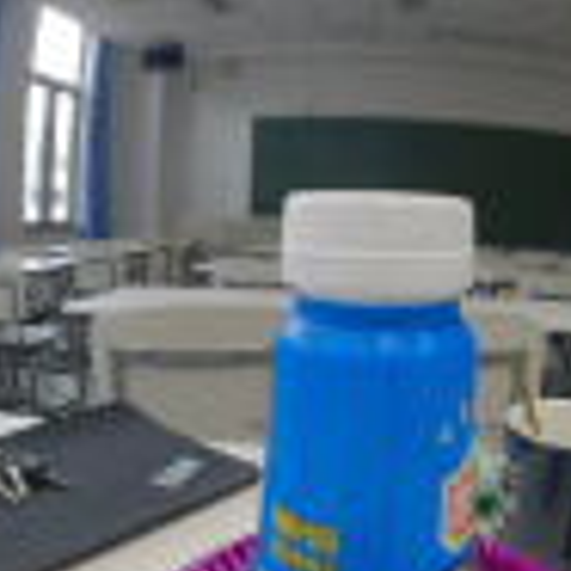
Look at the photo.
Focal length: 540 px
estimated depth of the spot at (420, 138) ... 634cm
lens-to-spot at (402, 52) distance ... 635cm
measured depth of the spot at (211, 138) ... 670cm
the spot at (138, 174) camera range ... 607cm
